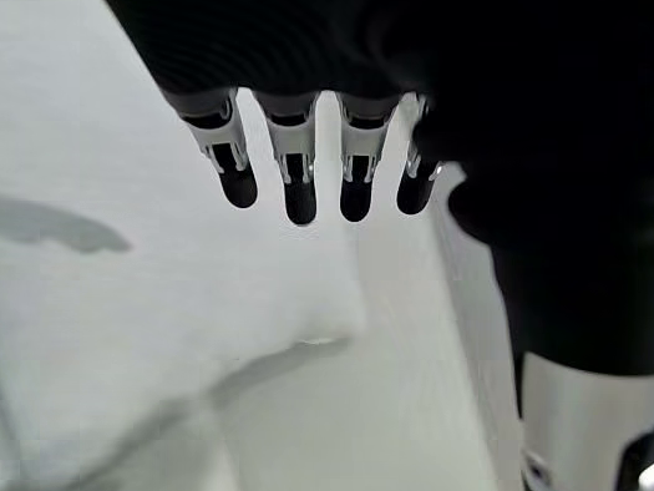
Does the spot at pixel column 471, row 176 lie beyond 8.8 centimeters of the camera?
no
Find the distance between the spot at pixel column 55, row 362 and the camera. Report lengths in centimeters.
Depth: 24.5 centimeters.
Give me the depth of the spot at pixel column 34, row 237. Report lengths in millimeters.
Maybe 251 millimeters.
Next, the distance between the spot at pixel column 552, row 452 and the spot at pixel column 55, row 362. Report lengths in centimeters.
About 27.8 centimeters, straight-line.
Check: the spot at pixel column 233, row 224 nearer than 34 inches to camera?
yes
